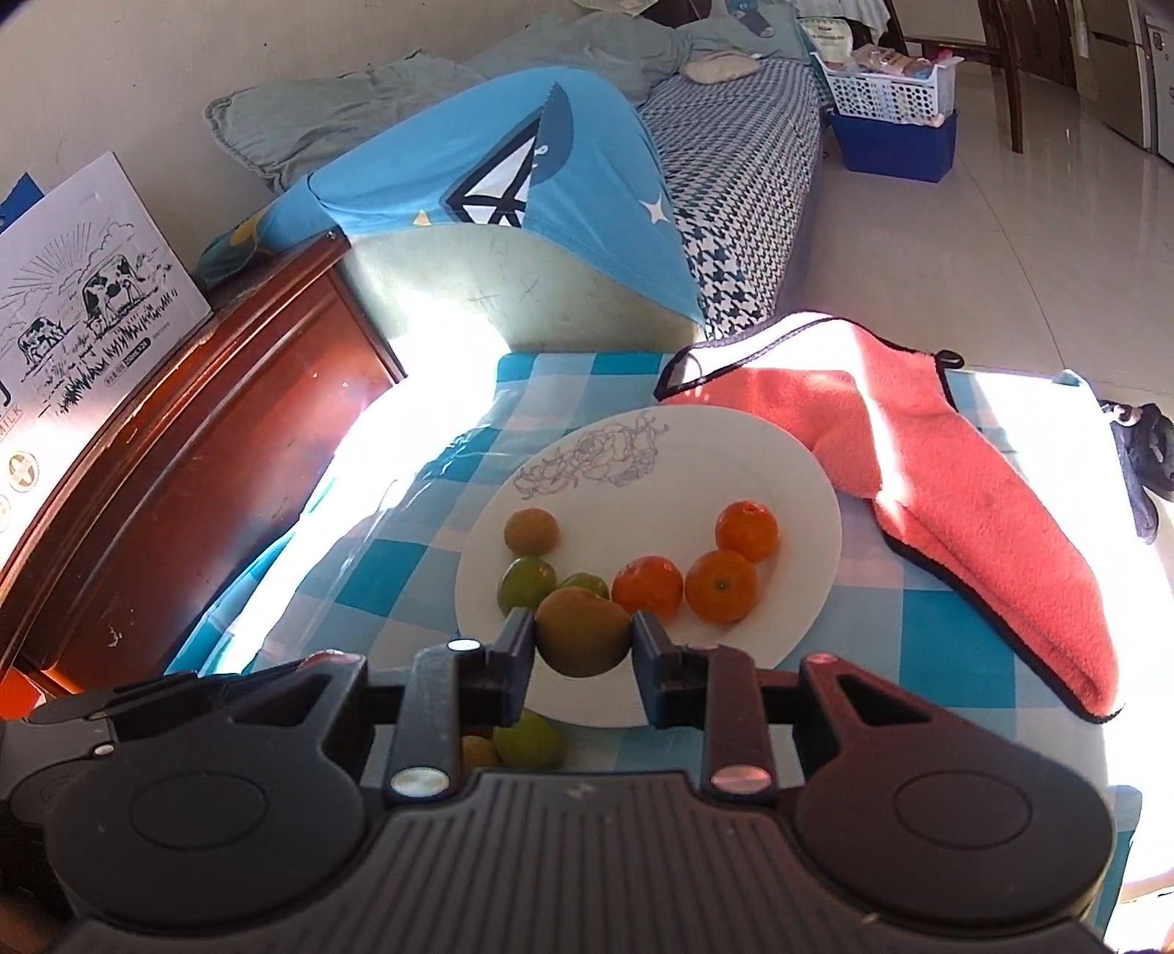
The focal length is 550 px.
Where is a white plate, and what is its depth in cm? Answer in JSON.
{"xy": [633, 485], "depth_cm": 32.4}
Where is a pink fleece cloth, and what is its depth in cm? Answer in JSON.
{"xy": [866, 405], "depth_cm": 25.8}
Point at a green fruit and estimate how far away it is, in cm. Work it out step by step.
Pixel: (532, 577)
Edge pixels: (501, 611), (545, 562)
Apparent span = √((545 - 501)² + (611 - 562)²) = 66 px
Physical span ≈ 3.5 cm
Distance = focal length × physical span / apparent span = 550 × 3.5 / 66 = 29.2 cm
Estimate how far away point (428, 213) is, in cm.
39.5
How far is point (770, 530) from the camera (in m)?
0.242
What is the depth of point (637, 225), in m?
0.354
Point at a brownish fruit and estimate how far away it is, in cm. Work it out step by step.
Pixel: (580, 637)
Edge pixels: (581, 588), (584, 676)
Apparent span = √((584 - 581)² + (676 - 588)²) = 88 px
Physical span ≈ 2.3 cm
Distance = focal length × physical span / apparent span = 550 × 2.3 / 88 = 14.4 cm
